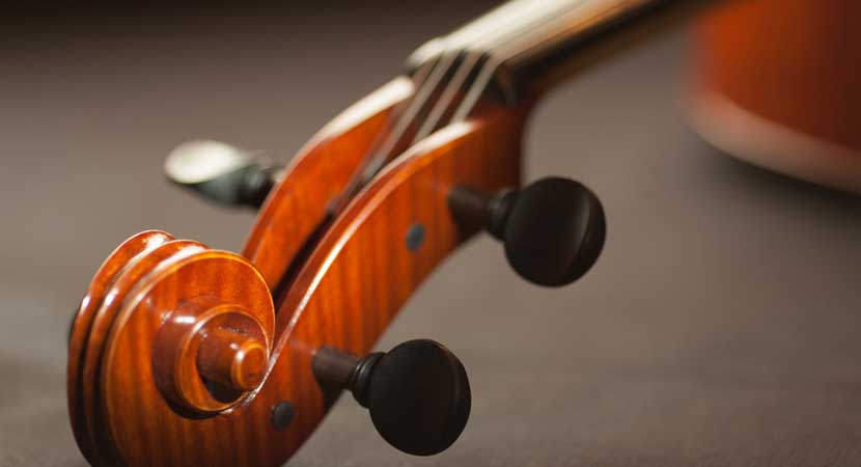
How much distance separates the camera from the violin string @ column 397, row 129? Give it in centimetres. Number only.
Answer:
44.6
The black tuning peg @ column 405, row 391 — how wide is it in reality? Give it in centimetres. Number only.
Answer:
2.1
Estimate the camera's range to the black tuning peg @ column 405, row 391. Give it in centimetres. Number only.
Answer:
36.6
How far is the violin string @ column 397, row 129 located from the black tuning peg @ column 405, row 391? Give it in centimetres. Number only.
Answer:
9.8
